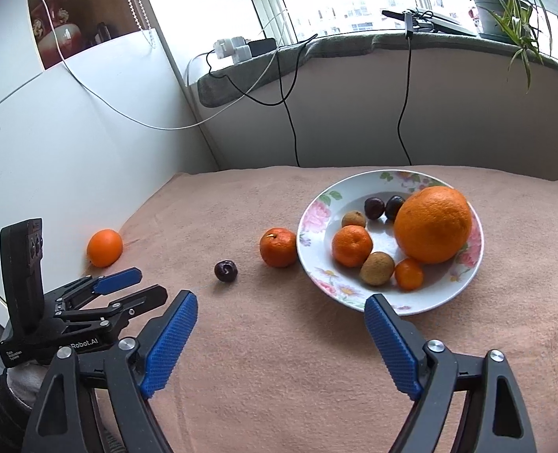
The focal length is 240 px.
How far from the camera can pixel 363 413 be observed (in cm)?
12.1

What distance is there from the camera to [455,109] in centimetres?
31.3

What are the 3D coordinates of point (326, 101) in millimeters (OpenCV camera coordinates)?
(91, -242, 420)

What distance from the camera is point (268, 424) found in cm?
13.4

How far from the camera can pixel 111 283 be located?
0.212 meters

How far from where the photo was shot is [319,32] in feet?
3.026

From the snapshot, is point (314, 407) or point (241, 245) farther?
point (241, 245)

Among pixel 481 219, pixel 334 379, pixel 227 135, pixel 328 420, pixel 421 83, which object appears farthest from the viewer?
pixel 227 135

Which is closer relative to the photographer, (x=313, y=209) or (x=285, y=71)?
(x=313, y=209)

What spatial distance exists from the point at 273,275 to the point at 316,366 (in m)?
0.108

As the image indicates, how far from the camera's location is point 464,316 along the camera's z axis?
0.144m

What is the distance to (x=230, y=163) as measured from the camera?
649 millimetres

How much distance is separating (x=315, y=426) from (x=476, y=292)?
169 millimetres

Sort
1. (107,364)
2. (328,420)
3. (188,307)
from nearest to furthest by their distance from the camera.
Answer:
(107,364) < (188,307) < (328,420)

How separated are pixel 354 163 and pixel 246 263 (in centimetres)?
34.1

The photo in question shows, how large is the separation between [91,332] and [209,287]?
15.0cm

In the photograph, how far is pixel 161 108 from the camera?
487 mm

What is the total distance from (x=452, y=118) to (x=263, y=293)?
0.435 m

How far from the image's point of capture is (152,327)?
0.080 meters

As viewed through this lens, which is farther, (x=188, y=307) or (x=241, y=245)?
(x=241, y=245)

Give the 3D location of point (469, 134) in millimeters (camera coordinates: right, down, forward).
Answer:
(359, -175, 326)

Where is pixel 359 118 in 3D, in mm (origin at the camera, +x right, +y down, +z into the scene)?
(154, -207, 415)

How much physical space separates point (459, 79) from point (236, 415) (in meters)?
0.548
